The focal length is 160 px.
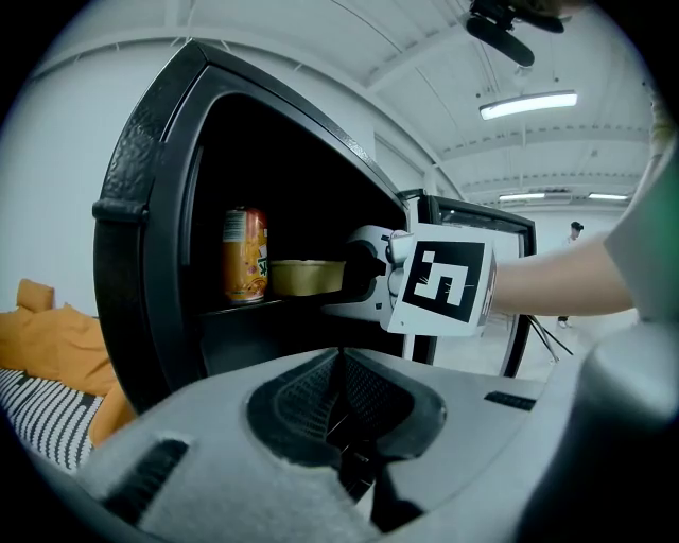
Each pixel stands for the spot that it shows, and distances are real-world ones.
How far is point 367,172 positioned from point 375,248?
0.287 ft

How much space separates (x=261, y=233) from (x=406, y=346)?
32.4 centimetres

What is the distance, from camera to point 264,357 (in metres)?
0.366

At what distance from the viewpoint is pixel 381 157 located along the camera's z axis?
1709mm

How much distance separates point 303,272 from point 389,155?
2381 mm

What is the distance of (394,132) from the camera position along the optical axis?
1636mm

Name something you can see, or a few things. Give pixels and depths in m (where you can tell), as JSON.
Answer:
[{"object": "black fridge", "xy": [148, 212]}, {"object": "open fridge door", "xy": [509, 228]}, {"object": "container", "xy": [305, 277], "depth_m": 0.199}, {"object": "orange drink can", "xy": [245, 254], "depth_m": 0.162}]

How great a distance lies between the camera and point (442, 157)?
7.204ft

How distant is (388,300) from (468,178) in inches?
172.32

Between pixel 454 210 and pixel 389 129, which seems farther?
pixel 389 129

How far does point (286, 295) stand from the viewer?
20.3 cm

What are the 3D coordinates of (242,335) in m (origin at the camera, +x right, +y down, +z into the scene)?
(-0.227, 0.151, 0.325)

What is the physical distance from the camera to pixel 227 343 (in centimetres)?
29.8

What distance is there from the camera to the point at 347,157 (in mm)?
131

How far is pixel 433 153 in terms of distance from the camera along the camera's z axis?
2.047 meters

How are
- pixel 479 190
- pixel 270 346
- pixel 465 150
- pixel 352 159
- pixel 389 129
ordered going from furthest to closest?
pixel 479 190
pixel 465 150
pixel 389 129
pixel 270 346
pixel 352 159

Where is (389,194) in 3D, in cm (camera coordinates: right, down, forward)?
(7.4, -11.3, 21.6)

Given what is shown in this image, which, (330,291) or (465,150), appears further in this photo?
(465,150)
